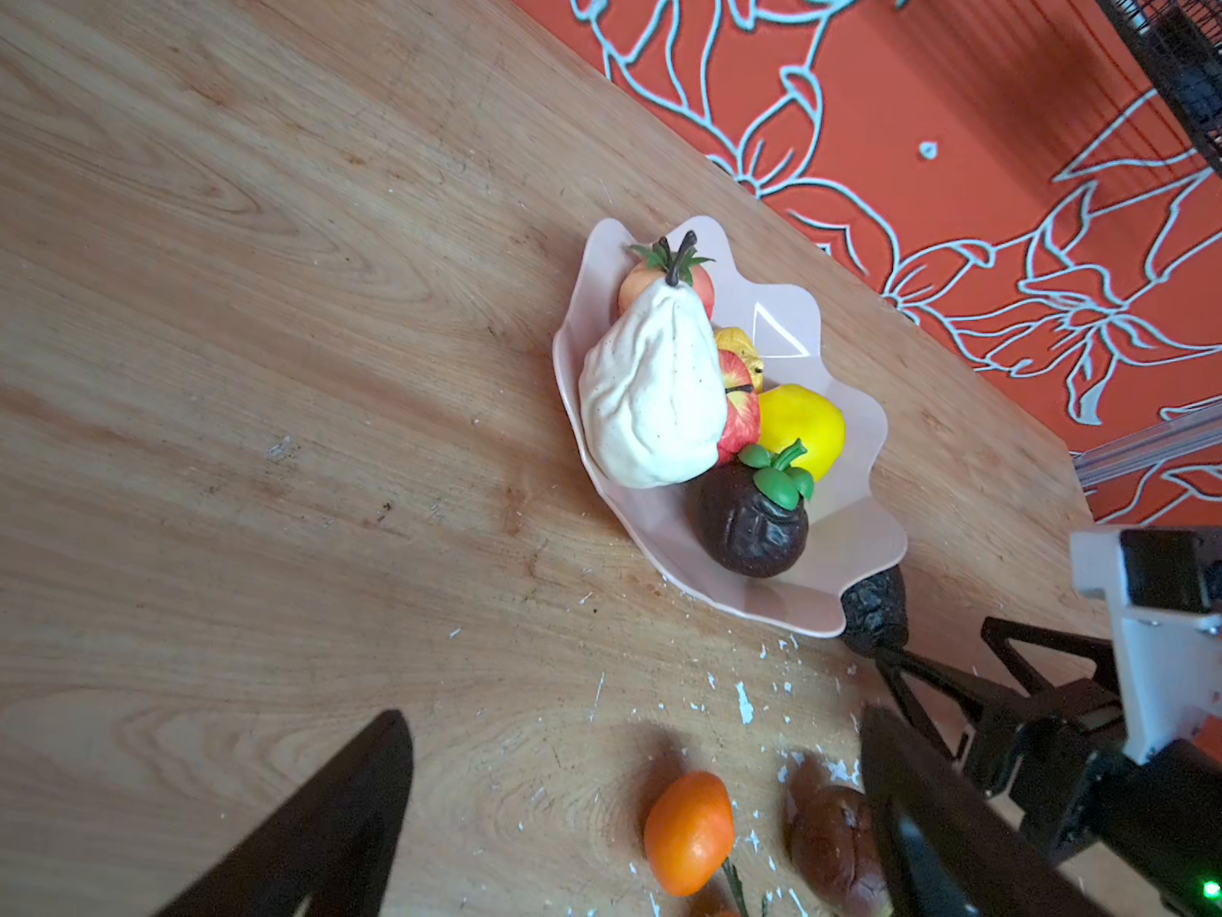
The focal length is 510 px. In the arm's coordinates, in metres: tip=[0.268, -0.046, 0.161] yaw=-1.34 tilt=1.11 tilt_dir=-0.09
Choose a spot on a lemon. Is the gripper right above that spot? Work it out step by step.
Lemon: pixel (801, 415)
Spot straight below the gripper: (432, 758)
Error right in the image ≈ 0.167 m
Error up in the image ≈ 0.169 m
Image right, in the arm's axes = (cos(yaw), sin(yaw)) = (cos(-1.34), sin(-1.34)) = (0.229, -0.973)
Image up, in the arm's axes = (-sin(yaw), cos(yaw)) = (0.973, 0.229)
Move = error right * image right + error up * image up = 0.167 * (0.229, -0.973) + 0.169 * (0.973, 0.229) = (0.203, -0.124) m
Target = tip + move = (0.268, -0.046) + (0.203, -0.124) = (0.471, -0.170) m
Length of the move = sqrt(0.203^2 + (-0.124)^2) = 0.238 m
Lined up (within 0.02 m)? 0.238 >= 0.02, so no
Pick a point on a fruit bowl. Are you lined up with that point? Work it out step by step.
Fruit bowl: pixel (858, 539)
Spot straight below the gripper: (432, 758)
Error right in the image ≈ 0.221 m
Error up in the image ≈ 0.111 m
Image right, in the arm's axes = (cos(yaw), sin(yaw)) = (cos(-1.34), sin(-1.34)) = (0.229, -0.973)
Image up, in the arm's axes = (-sin(yaw), cos(yaw)) = (0.973, 0.229)
Move = error right * image right + error up * image up = 0.221 * (0.229, -0.973) + 0.111 * (0.973, 0.229) = (0.159, -0.190) m
Target = tip + move = (0.268, -0.046) + (0.159, -0.190) = (0.427, -0.236) m
Length of the move = sqrt(0.159^2 + (-0.190)^2) = 0.248 m
Lined up (within 0.02 m)? 0.248 >= 0.02, so no
